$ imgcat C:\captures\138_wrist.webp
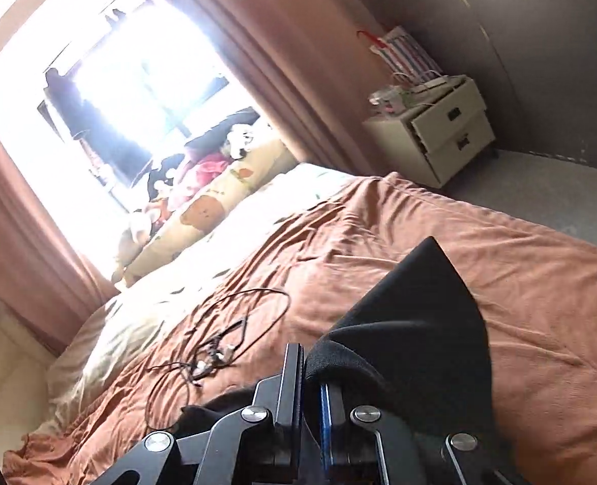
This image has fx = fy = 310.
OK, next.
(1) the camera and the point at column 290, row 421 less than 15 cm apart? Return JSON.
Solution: {"result": true}
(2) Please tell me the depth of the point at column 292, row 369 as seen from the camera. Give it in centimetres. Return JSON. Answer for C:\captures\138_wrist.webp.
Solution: {"result_cm": 10.2}
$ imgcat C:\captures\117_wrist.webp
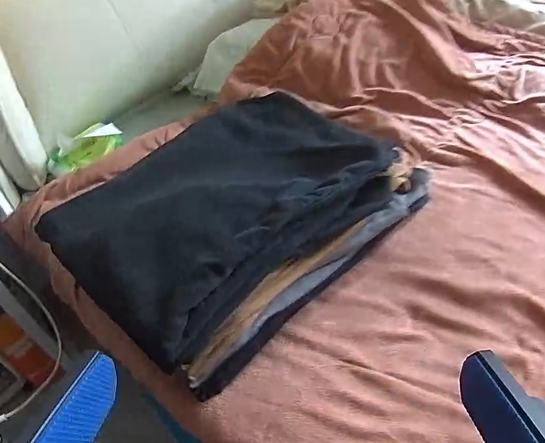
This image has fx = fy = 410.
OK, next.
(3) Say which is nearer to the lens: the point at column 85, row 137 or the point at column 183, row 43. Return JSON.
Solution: {"result": "point at column 85, row 137"}
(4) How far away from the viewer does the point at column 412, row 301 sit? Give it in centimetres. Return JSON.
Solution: {"result_cm": 37.3}
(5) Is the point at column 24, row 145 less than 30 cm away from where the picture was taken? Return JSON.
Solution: {"result": false}
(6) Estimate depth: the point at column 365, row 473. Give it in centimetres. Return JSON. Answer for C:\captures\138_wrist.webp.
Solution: {"result_cm": 6.4}
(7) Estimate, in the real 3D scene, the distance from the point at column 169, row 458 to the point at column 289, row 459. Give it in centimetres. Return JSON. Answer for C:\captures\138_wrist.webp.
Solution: {"result_cm": 3.0}
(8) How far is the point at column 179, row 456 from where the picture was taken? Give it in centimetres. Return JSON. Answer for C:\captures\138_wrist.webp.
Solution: {"result_cm": 6.3}
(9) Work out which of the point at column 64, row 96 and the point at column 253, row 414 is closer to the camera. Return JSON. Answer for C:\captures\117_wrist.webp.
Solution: {"result": "point at column 253, row 414"}
